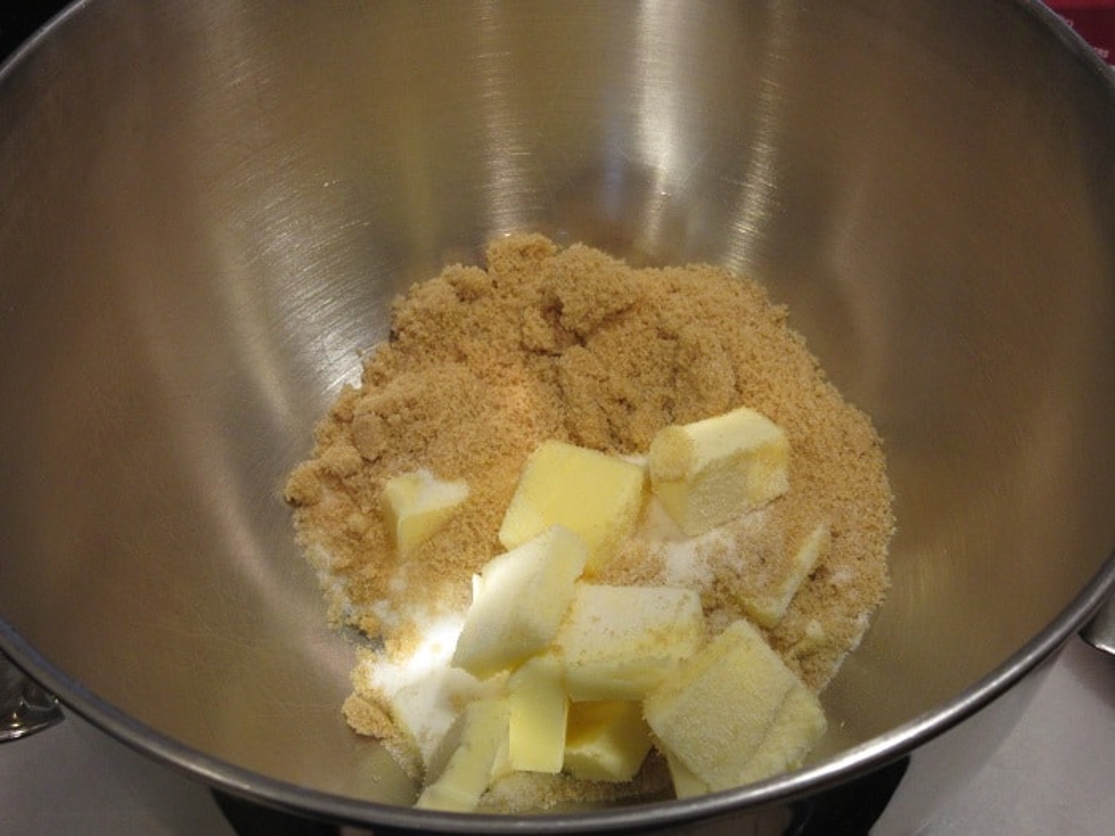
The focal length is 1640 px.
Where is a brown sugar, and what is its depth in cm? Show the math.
Position in the image: (591, 397)
Endpoints: (324, 421), (883, 459)
Apparent span = sqrt((883 - 324)**2 + (459 - 421)**2) = 560 px
Real span ~ 14.6 cm
Distance from the camera = focal length * real span / apparent span = 1640 * 14.6 / 560 = 42.8 cm
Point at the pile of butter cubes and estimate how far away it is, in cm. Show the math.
Position in the image: (617, 634)
Endpoints: (470, 809), (741, 408)
Apparent span = sqrt((741 - 470)**2 + (809 - 408)**2) = 484 px
Real span ~ 10.8 cm
Distance from the camera = focal length * real span / apparent span = 1640 * 10.8 / 484 = 36.6 cm
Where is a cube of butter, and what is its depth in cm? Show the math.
Position in the image: (720, 706)
Endpoints: (685, 766), (762, 636)
Apparent span = sqrt((762 - 685)**2 + (766 - 636)**2) = 151 px
Real span ~ 3.2 cm
Distance from the camera = focal length * real span / apparent span = 1640 * 3.2 / 151 = 34.8 cm
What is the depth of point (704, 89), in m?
0.451
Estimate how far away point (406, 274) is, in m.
0.457
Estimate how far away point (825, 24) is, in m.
0.425
